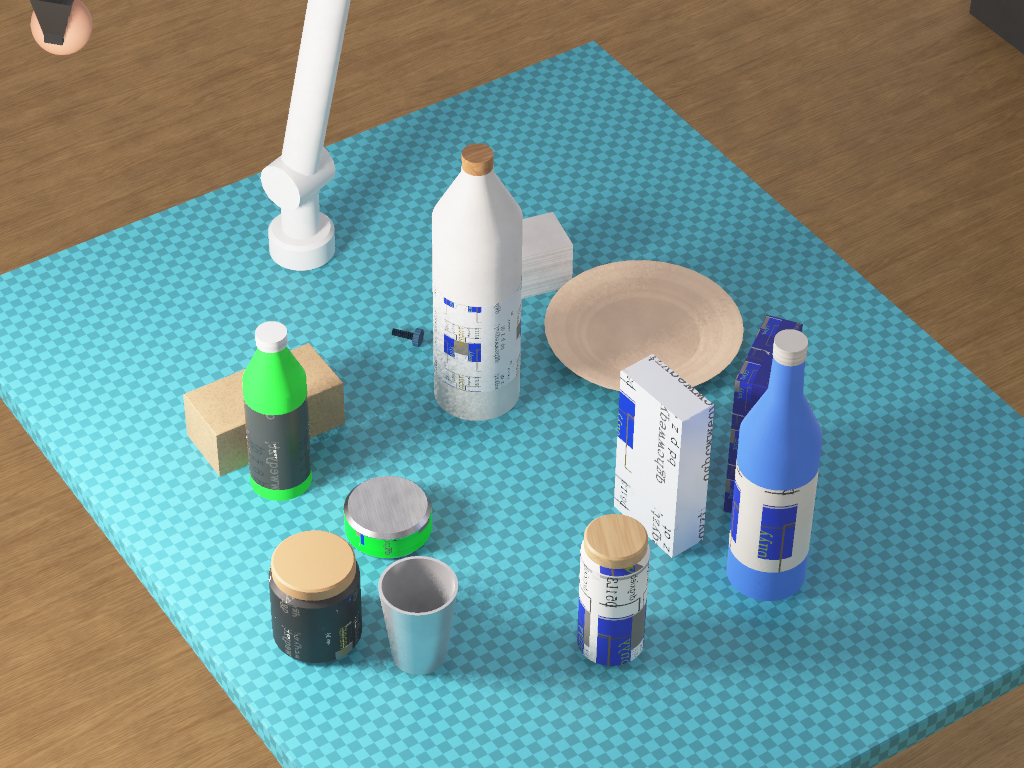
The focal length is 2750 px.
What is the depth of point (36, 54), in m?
4.309
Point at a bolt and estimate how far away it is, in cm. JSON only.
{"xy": [409, 335], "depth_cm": 286.2}
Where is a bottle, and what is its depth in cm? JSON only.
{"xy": [775, 481], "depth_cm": 250.4}
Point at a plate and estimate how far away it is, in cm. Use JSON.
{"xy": [643, 322], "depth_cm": 289.3}
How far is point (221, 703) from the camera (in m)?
3.359
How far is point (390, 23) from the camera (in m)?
4.378
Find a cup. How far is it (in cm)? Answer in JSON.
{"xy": [418, 612], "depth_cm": 256.0}
